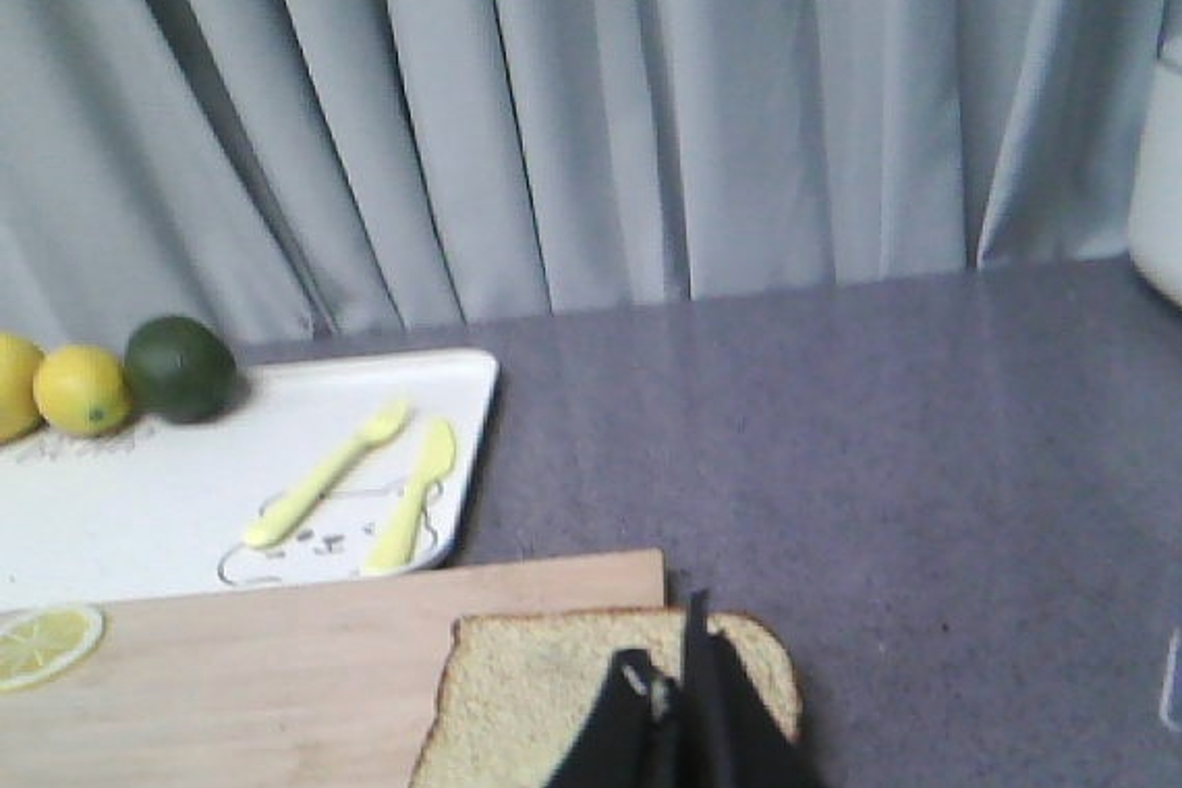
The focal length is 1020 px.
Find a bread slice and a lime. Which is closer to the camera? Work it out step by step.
Bread slice: pixel (523, 674), depth ≈ 41.0 cm
Lime: pixel (181, 372), depth ≈ 66.9 cm
Comparison: 41.0 < 66.9
Closer: bread slice
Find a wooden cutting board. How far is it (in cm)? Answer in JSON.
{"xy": [204, 778], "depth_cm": 40.3}
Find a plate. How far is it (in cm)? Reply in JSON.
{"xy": [135, 513], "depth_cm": 60.8}
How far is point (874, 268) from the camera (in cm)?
81.5
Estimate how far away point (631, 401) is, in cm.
67.5
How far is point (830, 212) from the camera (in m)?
0.80
